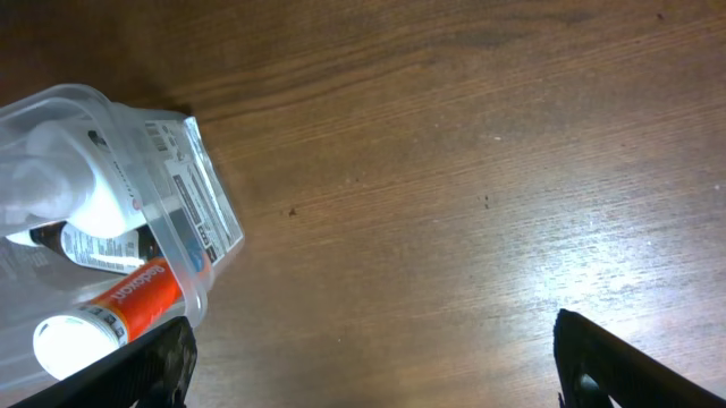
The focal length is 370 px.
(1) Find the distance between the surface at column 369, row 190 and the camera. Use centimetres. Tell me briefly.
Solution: 26.8 centimetres, roughly.
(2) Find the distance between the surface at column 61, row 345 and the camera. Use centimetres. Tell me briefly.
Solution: 15.0 centimetres, roughly.
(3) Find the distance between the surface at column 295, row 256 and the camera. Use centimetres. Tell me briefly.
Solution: 28.5 centimetres, roughly.
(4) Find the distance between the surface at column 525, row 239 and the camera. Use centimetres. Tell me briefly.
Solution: 26.9 centimetres, roughly.
